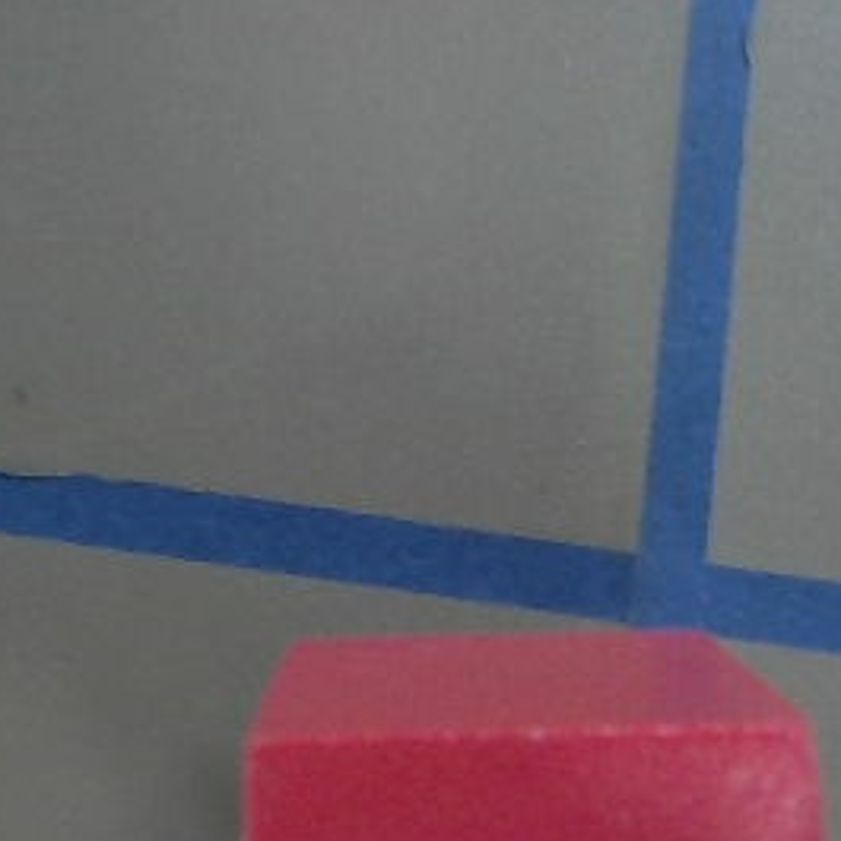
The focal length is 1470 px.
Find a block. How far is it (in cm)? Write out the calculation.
Pixel: (550, 829)
Edge pixels: (245, 829), (820, 829)
Span in pixels = 820 − 245 = 575 px
Actual span ≈ 5.0 cm
Depth = focal length × actual span / span in pixels = 1470 × 5.0 / 575 = 12.8 cm
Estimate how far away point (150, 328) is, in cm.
20.4
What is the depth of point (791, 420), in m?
0.203
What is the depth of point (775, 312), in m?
0.205
